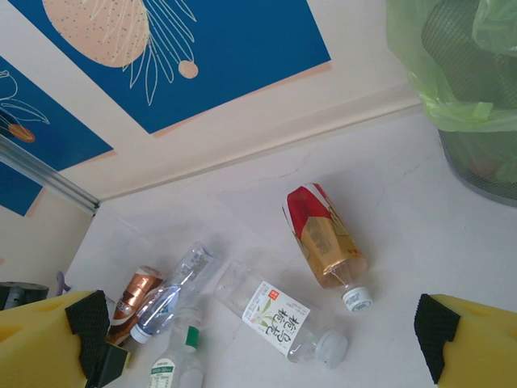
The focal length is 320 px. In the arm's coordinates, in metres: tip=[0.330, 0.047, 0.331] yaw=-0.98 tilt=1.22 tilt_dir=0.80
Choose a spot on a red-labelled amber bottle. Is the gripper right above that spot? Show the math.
Red-labelled amber bottle: pixel (323, 238)
Spot straight below the gripper: below the picture
Offset right in the picture ≈ -0.052 m
Offset up in the picture ≈ 0.181 m
Picture right, in the arm's axes = (cos(yaw), sin(yaw)) = (cos(-0.98), sin(-0.98)) = (0.557, -0.830)
Picture up, in the arm's axes = (-sin(yaw), cos(yaw)) = (0.830, 0.557)
Move = offset right × picture right + offset up × picture up = -0.052 × (0.557, -0.830) + 0.181 × (0.830, 0.557) = (0.121, 0.144) m
Goal = tip + move = (0.330, 0.047) + (0.121, 0.144) = (0.451, 0.191) m
Distance to move = √(0.121² + 0.144²) = 0.188 m
Lined up (within 0.02 m)? 0.188 ≥ 0.02, so no
